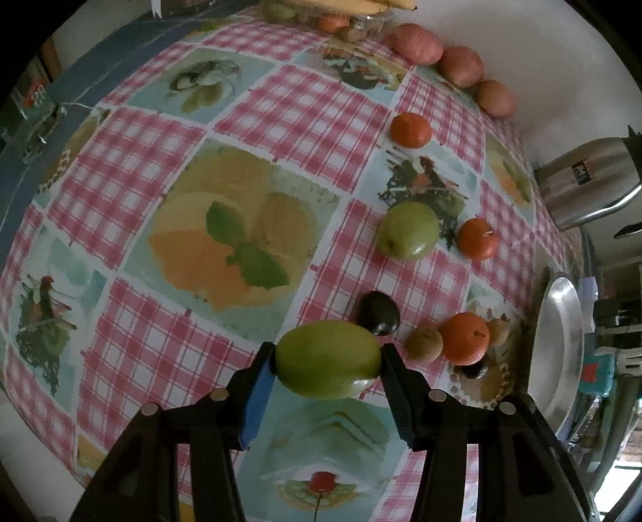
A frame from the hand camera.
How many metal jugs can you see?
one
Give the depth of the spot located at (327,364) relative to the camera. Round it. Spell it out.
nine centimetres
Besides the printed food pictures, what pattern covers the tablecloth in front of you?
red and white checks
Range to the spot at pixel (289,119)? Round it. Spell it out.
seventeen centimetres
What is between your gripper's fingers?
a smooth, oval green fruit
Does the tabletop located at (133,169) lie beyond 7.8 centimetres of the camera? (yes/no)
yes
